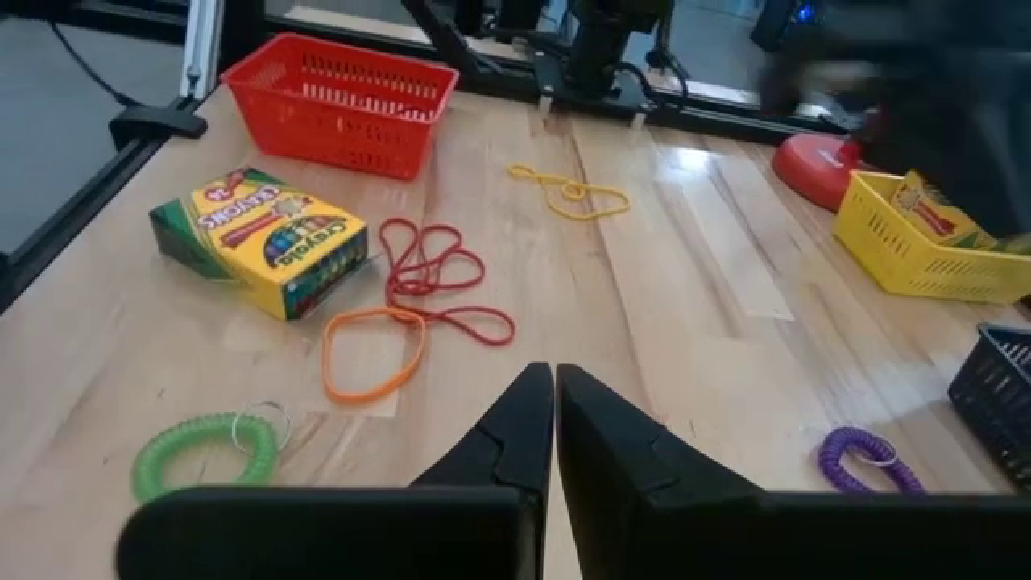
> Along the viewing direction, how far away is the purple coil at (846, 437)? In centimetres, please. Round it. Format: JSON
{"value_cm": 29}
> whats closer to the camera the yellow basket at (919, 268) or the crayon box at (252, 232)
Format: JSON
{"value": "crayon box"}
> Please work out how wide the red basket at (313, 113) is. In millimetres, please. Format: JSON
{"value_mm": 146}
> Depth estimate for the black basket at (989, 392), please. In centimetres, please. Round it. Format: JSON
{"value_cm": 31}
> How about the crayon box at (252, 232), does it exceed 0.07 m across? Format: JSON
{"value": true}
